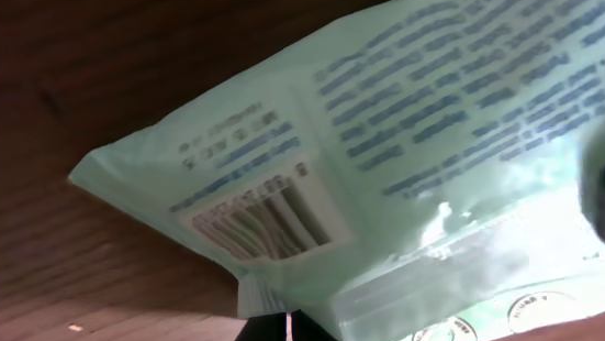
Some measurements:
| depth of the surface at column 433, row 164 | 71 mm |
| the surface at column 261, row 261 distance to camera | 77 mm |
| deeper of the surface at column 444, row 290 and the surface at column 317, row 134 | The surface at column 444, row 290 |
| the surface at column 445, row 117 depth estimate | 67 mm |
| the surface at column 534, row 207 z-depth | 78 mm |
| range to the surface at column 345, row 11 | 64 mm |
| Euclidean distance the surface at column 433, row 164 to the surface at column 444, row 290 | 35 mm |
